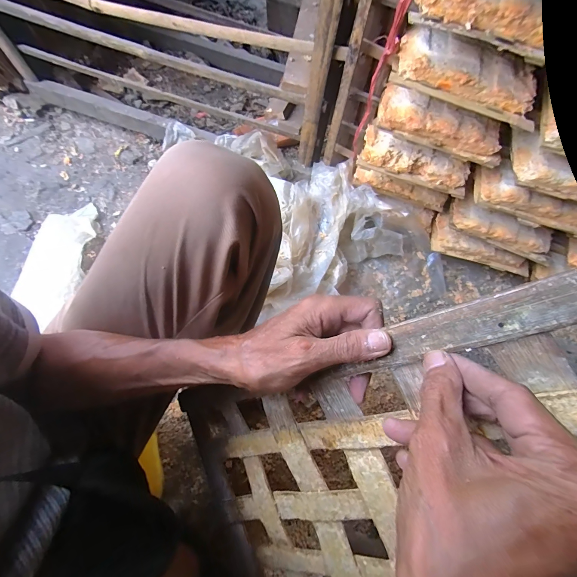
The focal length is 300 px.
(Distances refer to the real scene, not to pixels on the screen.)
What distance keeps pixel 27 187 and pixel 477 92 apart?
3.578ft

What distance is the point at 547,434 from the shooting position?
0.133m

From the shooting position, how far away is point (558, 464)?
12.3cm

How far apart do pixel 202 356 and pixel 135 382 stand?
0.083 meters

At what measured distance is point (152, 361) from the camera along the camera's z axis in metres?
0.274

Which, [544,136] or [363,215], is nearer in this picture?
[544,136]

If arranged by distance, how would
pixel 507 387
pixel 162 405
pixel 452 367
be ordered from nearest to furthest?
pixel 507 387, pixel 452 367, pixel 162 405

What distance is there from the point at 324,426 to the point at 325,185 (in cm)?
58.6

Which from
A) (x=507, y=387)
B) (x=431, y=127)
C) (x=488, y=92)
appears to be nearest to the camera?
(x=507, y=387)

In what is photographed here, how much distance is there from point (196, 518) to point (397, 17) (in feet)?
3.132

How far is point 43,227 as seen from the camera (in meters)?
0.783

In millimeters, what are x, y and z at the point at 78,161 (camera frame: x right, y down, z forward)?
(-620, -374, 877)

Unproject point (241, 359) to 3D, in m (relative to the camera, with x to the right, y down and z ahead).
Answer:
(-0.037, 0.057, 0.238)

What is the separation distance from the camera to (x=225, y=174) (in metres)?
0.230

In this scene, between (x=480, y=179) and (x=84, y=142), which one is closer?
(x=480, y=179)

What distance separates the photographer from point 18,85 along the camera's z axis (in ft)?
2.884

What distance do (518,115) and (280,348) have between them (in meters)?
0.535

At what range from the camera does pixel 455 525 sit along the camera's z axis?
0.122 m

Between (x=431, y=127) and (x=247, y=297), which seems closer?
(x=247, y=297)

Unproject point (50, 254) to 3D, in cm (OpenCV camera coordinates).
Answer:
(-61.0, -8.6, 76.1)

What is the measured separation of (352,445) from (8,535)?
0.909 ft

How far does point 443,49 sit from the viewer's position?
0.462 m

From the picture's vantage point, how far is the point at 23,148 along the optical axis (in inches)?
34.55
